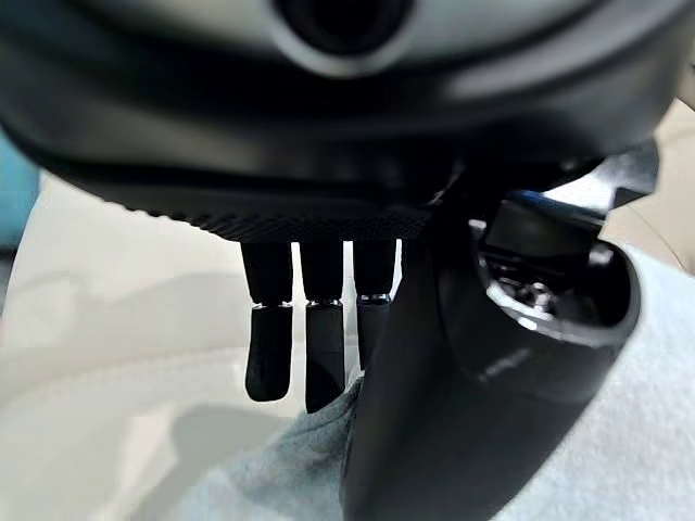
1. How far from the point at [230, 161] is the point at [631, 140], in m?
0.074 meters
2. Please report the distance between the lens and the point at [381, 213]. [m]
0.073 meters
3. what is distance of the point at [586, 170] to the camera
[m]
0.062 meters
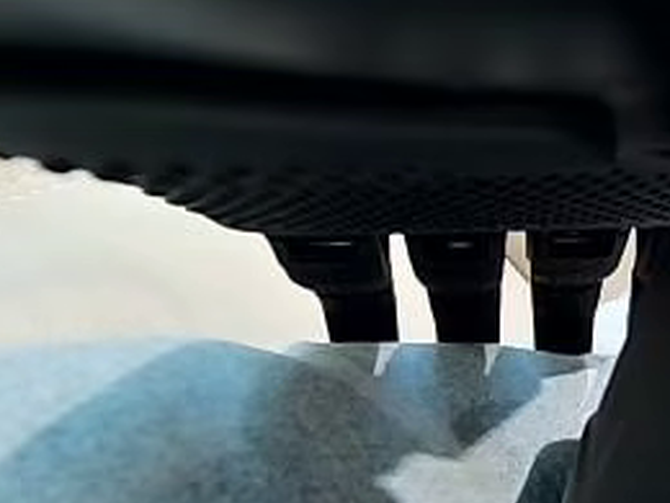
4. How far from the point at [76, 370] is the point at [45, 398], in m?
0.007 meters
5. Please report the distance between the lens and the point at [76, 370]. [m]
0.130 meters
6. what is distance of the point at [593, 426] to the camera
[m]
0.074 meters
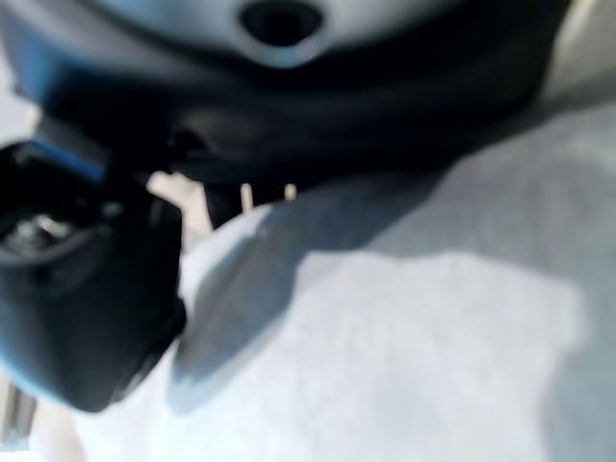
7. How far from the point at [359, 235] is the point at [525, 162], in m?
0.041 meters
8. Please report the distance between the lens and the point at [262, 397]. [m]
0.074 meters
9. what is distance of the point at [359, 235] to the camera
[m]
0.075 meters
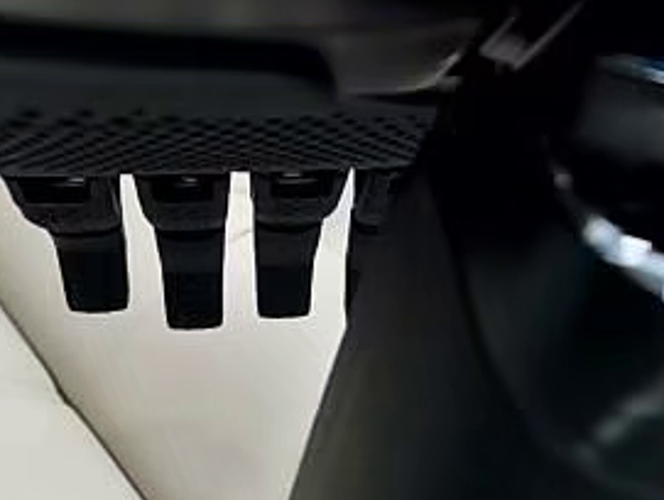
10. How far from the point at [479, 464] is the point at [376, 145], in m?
0.041 meters
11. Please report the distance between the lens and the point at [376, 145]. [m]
0.089 meters
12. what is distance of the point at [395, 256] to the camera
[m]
0.075 meters
